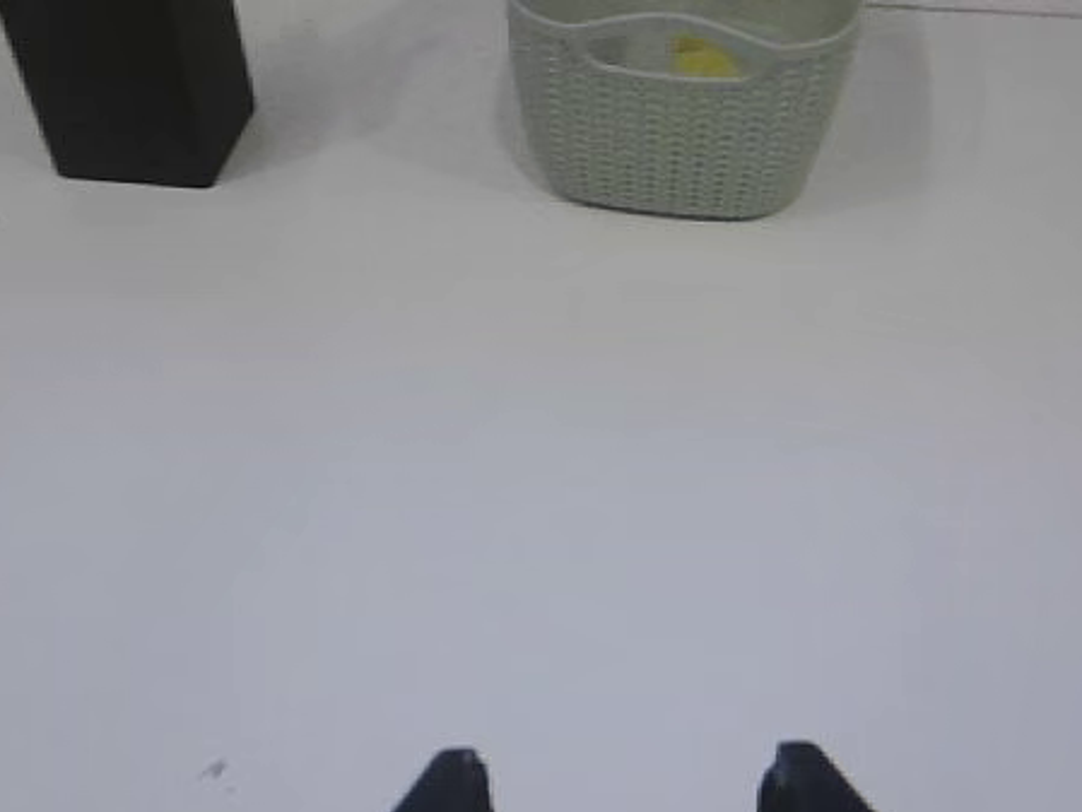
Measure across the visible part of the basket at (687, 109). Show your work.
Real size ≈ 13.3 cm
Edge pixels: (524, 109), (832, 109)
Apparent size = 832 − 524 = 308 px
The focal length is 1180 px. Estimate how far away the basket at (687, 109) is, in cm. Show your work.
Depth = focal length × real size / apparent size = 1180 × 13.3 / 308 = 51.0 cm
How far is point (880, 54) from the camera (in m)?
0.638
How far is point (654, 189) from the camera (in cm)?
53.0
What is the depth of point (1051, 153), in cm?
58.3
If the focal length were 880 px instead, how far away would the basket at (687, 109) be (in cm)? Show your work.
Depth = focal length × real size / apparent size = 880 × 13.3 / 308 = 38.0 cm
